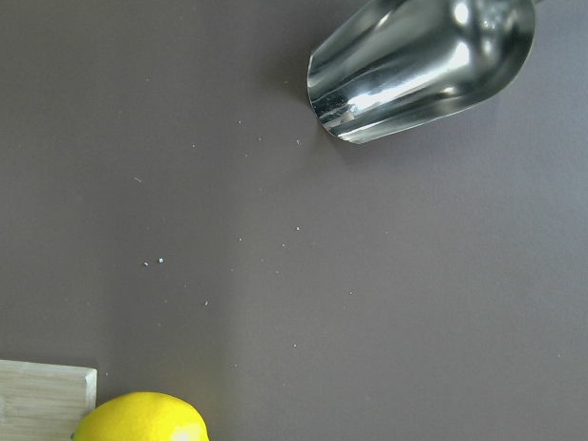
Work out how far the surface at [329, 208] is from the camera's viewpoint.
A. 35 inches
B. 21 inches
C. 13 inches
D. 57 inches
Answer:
C
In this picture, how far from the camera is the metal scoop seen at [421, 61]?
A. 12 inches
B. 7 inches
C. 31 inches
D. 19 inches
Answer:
A
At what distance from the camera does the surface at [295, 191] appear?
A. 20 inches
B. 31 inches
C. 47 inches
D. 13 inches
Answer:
D
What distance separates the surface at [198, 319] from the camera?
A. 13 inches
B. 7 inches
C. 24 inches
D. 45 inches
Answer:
A
